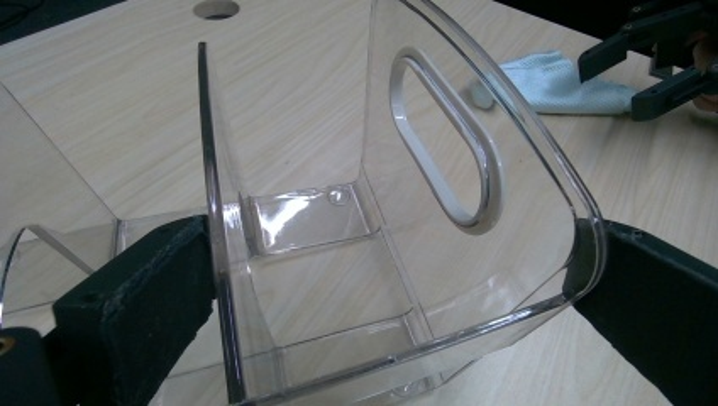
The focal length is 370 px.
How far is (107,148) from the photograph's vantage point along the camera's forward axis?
275 mm

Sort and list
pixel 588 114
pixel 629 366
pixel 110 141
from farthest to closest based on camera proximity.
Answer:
1. pixel 588 114
2. pixel 110 141
3. pixel 629 366

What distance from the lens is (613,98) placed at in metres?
0.328

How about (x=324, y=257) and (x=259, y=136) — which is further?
(x=259, y=136)

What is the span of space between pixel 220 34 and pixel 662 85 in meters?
0.387

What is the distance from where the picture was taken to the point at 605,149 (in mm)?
311

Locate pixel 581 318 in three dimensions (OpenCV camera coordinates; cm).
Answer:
(13.3, 6.9, 21.8)

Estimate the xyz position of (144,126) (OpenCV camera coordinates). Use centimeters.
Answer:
(-17.1, -6.2, 29.1)

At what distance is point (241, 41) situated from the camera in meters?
0.373

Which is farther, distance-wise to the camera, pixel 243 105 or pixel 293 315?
pixel 243 105

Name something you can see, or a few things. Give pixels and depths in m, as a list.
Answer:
- organizer [381, 254]: 0.235 m

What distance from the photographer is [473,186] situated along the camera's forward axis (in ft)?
0.902

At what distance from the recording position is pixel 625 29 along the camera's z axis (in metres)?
0.308

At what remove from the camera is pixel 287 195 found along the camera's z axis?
0.848ft

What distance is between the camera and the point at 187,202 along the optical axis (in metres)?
0.249

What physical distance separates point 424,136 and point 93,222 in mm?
245

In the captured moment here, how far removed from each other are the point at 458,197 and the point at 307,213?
0.109 metres
